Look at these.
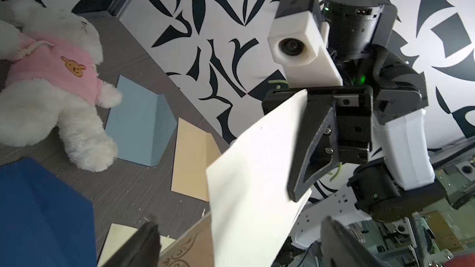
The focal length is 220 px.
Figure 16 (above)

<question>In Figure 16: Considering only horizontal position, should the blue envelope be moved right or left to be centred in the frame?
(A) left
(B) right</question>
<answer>(B) right</answer>
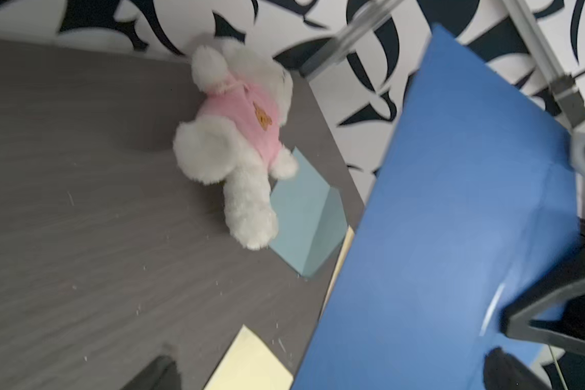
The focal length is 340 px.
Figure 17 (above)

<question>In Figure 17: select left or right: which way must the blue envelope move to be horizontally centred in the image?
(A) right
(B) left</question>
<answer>(B) left</answer>
